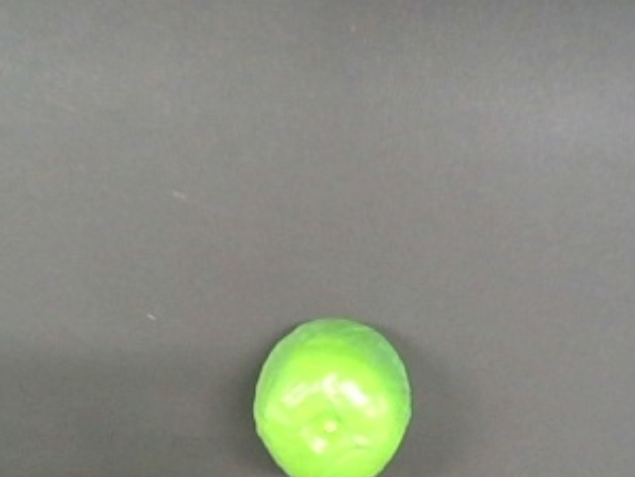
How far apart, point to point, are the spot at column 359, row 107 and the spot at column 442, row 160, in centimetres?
4.8cm
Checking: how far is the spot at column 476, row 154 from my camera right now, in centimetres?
41.2cm
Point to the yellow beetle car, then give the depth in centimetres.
no yellow beetle car visible
